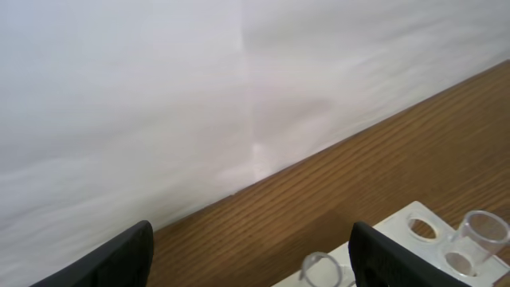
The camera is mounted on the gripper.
Q1. In 3D, how far are the fingertips from the test tube at 479,239 in centimeters?
A1. 10.5 centimetres.

